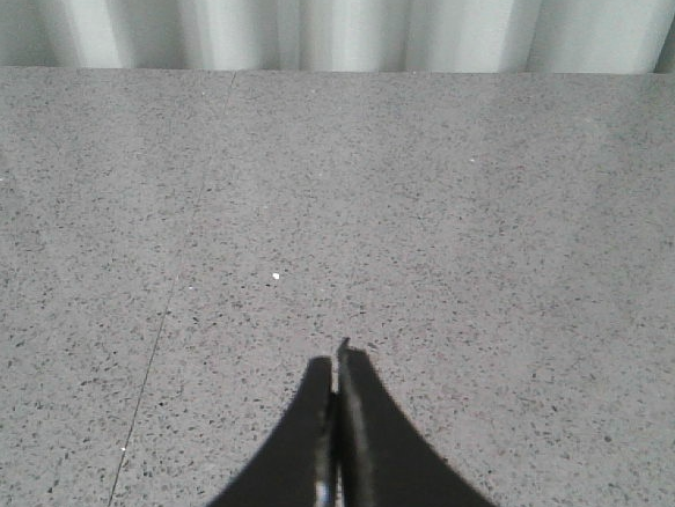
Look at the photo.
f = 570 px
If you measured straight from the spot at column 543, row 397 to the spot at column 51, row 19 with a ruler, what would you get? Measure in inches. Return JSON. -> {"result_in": 22.9}
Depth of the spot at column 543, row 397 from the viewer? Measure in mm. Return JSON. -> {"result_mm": 306}
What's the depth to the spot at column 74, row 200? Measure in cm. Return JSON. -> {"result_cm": 42.1}
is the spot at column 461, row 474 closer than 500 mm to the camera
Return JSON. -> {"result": true}
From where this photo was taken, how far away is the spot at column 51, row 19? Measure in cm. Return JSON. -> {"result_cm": 58.2}
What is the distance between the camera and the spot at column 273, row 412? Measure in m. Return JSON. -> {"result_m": 0.294}
